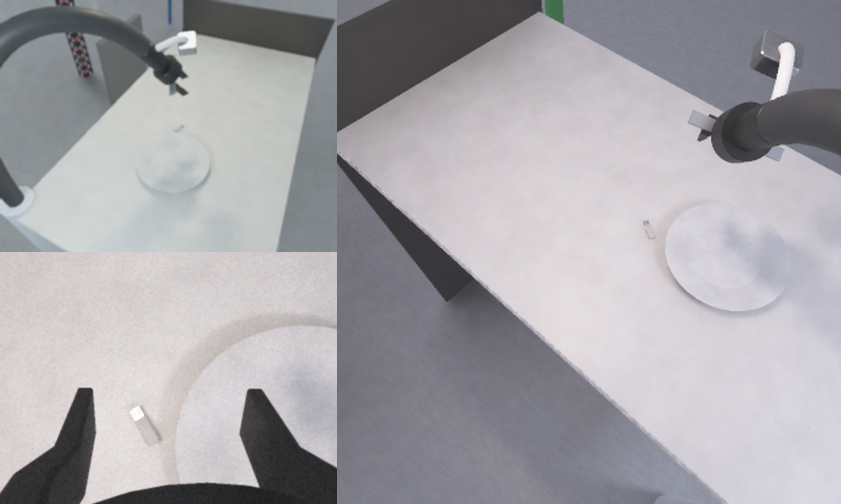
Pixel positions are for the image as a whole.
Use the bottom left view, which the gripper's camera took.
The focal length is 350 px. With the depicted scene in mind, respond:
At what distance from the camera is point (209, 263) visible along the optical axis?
0.370 meters

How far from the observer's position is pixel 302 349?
335 mm

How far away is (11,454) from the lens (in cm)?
39.1

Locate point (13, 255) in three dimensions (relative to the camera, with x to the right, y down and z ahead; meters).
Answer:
(-0.192, -0.151, 0.412)

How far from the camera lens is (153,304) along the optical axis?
1.236 feet

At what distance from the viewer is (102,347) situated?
1.255ft

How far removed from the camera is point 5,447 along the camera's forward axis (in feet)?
1.289

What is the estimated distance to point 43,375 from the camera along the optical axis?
392 mm

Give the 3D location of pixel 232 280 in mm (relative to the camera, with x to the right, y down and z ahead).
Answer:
(65, -101, 365)

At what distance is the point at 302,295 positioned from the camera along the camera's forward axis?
1.155ft
